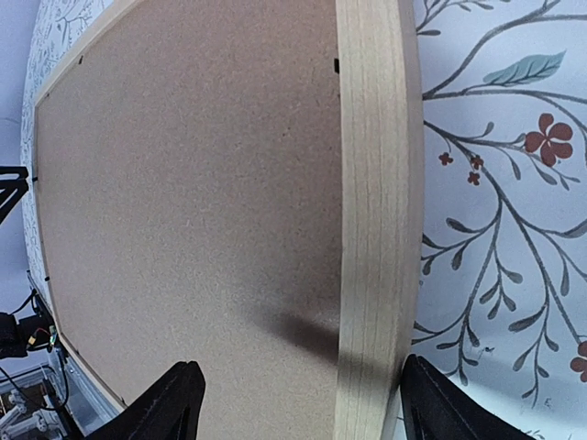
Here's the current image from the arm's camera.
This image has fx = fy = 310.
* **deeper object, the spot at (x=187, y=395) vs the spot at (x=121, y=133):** The spot at (x=121, y=133).
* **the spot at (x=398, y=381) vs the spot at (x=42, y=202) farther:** The spot at (x=42, y=202).
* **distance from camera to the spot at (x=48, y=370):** 63.0 centimeters.
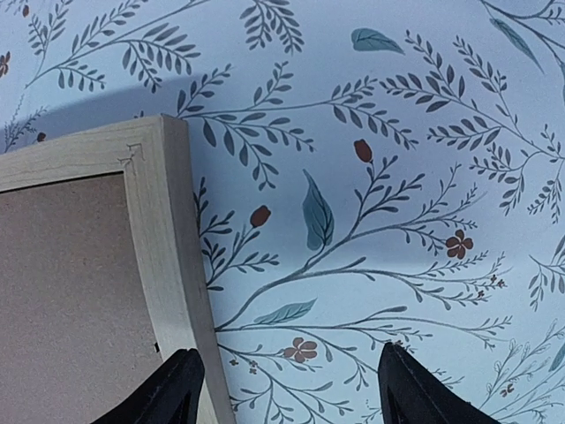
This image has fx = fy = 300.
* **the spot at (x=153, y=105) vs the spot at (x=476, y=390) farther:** The spot at (x=476, y=390).
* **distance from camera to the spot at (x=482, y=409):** 14.2 centimeters.
